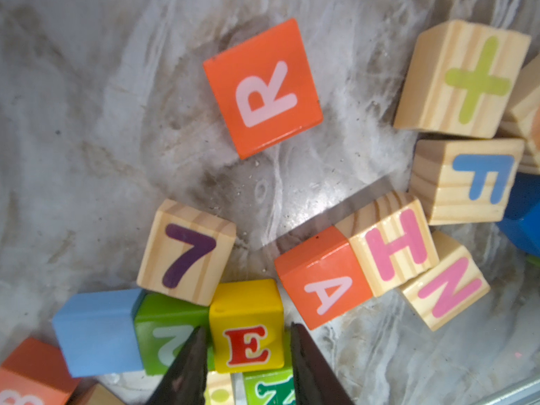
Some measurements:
Prompt: How much lateral travel brings the tool tip in line with the glared wood block at (190, 241) in centimeters? Number only. Count right as positive.
Response: -2.2

Prompt: how far from the yellow block at (246, 306) are the gripper tips right now
Report lengths in centimeters. Number only.
Response: 1.4

Prompt: What vertical offset, in the gripper frame, lies between the glared wood block at (190, 241) and the gripper's approach axis in centimeters? Number only. Count up as positive.
Response: 3.8

Prompt: how much further does the gripper need to advance to be level with the glared wood block at (190, 241)
Report lengths in centimeters. Number only.
Response: 0.8

